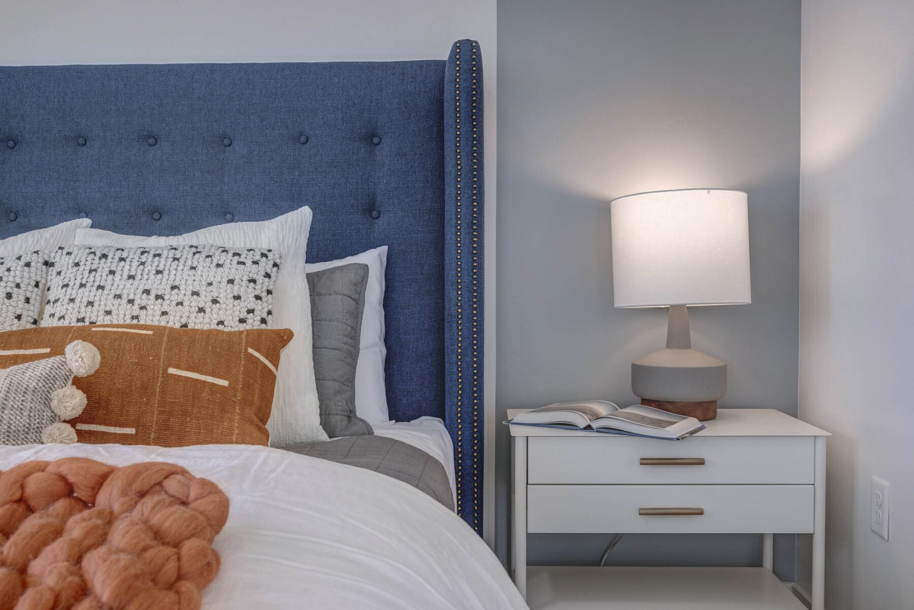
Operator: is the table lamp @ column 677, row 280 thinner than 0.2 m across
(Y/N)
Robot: N.
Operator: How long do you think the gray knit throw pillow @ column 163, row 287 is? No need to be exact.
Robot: I'd put the gray knit throw pillow @ column 163, row 287 at 0.4 m.
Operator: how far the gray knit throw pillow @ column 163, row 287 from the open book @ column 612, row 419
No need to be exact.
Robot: Somewhere around 0.9 m.
